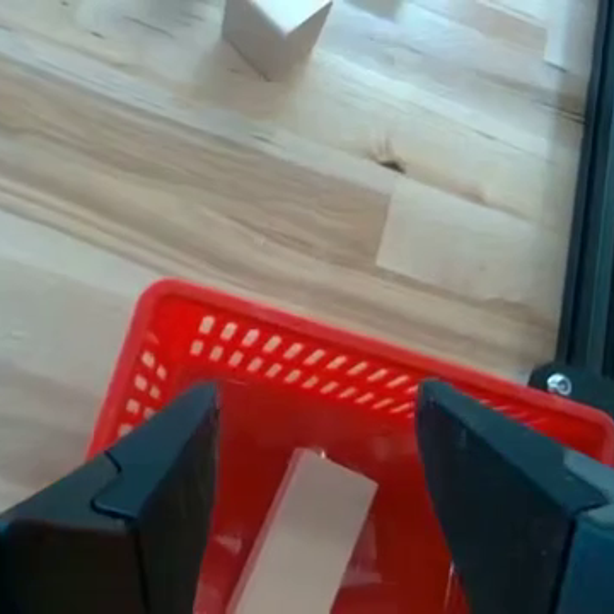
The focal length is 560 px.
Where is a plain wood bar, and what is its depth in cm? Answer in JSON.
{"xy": [302, 529], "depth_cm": 18.2}
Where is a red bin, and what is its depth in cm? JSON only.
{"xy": [225, 348], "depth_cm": 18.2}
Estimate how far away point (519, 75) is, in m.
0.270
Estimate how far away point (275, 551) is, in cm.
17.7
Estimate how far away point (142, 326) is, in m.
0.151
